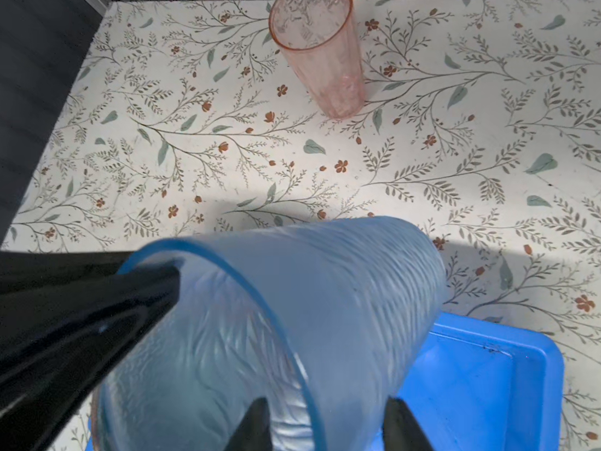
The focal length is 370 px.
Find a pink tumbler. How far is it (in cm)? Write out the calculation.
Location: (311, 16)
Edge pixels: (284, 53), (358, 42)
Size in the image = sqrt((358 - 284)^2 + (53 - 42)^2) = 75 px
Actual size ≈ 7.3 cm
Depth = focal length * actual size / size in the image = 370 * 7.3 / 75 = 36.0 cm
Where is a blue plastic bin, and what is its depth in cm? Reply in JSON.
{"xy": [482, 385], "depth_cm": 33.7}
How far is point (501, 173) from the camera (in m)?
0.394
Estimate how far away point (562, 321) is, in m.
0.340
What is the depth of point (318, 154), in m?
0.462
